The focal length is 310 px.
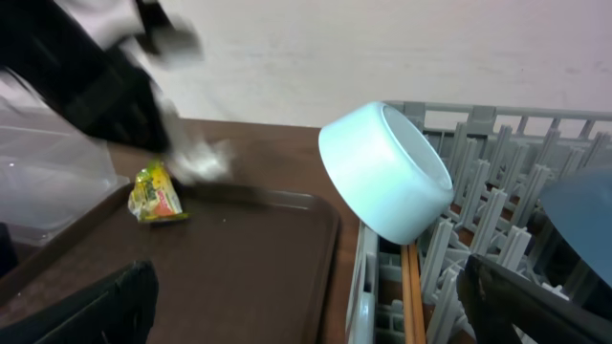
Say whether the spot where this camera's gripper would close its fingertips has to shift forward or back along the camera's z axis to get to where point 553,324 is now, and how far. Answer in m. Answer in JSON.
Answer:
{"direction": "back", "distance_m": 0.033}

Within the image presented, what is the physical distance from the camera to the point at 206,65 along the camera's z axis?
610mm

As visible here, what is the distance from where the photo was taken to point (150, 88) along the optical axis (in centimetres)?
26.1

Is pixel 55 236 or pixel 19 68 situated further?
pixel 55 236

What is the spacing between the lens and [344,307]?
26.9 cm

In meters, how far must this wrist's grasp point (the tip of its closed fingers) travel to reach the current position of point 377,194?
0.12

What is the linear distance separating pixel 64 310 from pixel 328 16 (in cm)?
54.9

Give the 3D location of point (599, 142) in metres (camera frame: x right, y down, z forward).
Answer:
(0.346, -0.033, 0.360)

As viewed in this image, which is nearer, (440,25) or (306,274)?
(306,274)

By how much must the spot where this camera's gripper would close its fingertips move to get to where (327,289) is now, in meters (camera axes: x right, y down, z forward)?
(0.023, 0.075, 0.193)

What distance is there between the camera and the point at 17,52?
0.656ft

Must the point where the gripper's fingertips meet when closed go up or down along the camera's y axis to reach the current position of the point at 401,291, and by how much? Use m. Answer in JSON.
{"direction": "down", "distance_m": 0.071}

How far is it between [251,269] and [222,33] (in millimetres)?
452

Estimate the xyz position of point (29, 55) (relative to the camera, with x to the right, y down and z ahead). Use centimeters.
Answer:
(-18.1, -7.6, 20.3)

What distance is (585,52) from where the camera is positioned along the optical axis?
46.9 centimetres

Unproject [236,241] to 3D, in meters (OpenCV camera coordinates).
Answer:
(-0.074, 0.078, 0.345)

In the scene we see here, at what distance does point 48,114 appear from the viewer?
1.398 feet

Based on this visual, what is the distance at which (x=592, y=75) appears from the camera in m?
0.48

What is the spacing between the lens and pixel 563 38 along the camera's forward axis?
0.47 metres

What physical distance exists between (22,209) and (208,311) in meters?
0.25

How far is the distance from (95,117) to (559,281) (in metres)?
0.41

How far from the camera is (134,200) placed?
38.2 cm

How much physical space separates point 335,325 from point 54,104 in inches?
10.63

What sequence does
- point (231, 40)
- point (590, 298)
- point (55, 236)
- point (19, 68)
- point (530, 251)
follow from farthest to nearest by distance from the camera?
point (231, 40)
point (55, 236)
point (530, 251)
point (590, 298)
point (19, 68)

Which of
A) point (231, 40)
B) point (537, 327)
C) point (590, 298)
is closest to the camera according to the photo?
point (537, 327)

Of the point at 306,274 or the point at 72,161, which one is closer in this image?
the point at 306,274

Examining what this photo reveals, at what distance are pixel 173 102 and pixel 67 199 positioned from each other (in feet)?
1.15
